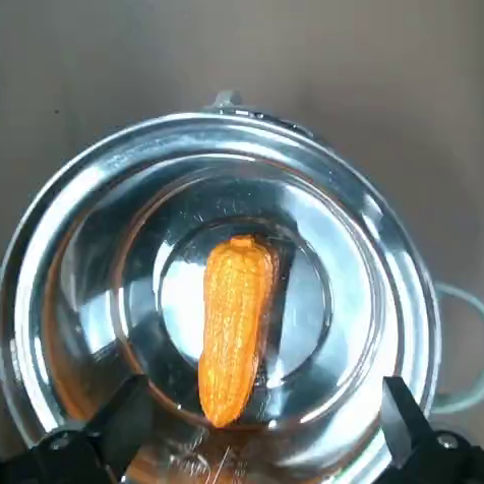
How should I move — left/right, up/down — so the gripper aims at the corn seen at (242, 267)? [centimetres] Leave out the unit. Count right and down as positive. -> (-2.2, -2.7)
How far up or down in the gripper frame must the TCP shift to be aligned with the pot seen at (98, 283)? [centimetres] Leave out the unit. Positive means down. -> -1.1
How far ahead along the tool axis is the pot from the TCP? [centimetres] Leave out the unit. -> 12.2
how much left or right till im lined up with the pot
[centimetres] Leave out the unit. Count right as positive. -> -12.7
